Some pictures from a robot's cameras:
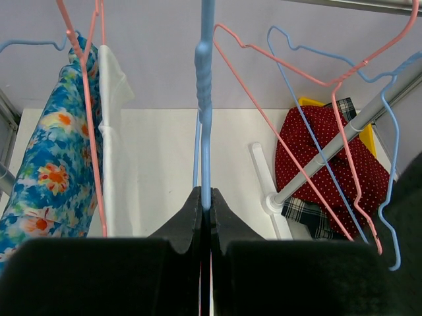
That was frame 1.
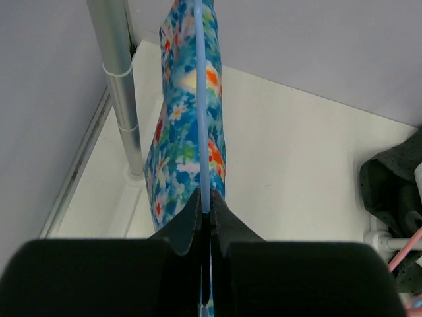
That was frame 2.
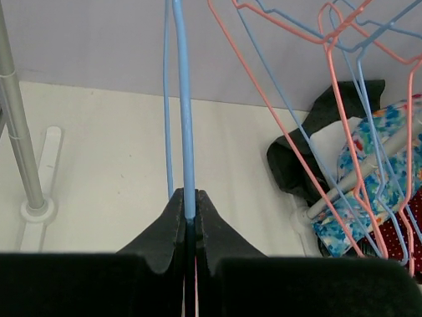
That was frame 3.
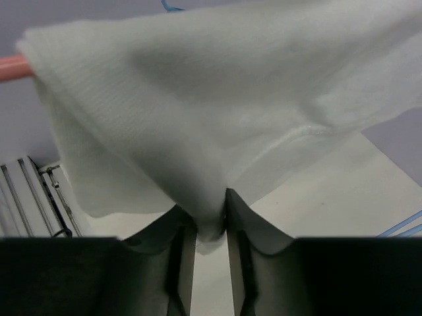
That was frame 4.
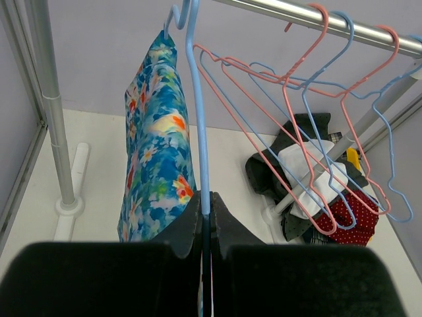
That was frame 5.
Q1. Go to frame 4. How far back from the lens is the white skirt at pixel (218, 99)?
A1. Close to 13.0 cm.

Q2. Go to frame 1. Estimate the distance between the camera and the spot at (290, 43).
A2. I'd say 60.8 cm.

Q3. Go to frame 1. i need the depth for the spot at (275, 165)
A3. Roughly 73.1 cm.

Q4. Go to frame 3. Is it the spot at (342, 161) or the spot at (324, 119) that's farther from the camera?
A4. The spot at (324, 119) is the more distant one.

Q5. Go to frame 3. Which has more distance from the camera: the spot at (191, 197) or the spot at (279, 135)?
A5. The spot at (279, 135), I'd say.

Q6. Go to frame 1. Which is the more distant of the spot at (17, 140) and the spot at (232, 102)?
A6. The spot at (232, 102) is further away.

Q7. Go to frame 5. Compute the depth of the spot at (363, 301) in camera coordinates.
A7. 3.0 cm, roughly.

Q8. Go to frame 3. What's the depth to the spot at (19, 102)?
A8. Roughly 34.0 cm.

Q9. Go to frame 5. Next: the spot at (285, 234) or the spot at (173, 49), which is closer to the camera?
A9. That would be the spot at (173, 49).

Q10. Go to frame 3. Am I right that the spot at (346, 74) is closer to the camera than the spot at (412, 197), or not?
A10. no

